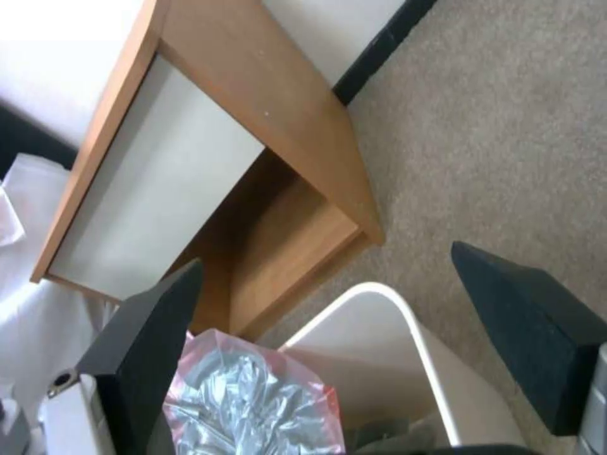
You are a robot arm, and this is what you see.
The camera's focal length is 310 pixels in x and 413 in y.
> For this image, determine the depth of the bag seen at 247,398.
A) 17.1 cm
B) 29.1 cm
B
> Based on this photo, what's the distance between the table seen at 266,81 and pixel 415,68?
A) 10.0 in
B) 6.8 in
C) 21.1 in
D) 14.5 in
D
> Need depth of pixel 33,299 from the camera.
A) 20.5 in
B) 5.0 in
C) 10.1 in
A
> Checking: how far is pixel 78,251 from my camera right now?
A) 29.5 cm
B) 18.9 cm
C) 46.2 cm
C
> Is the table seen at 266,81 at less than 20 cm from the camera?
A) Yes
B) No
B
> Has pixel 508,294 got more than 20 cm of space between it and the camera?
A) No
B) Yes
A
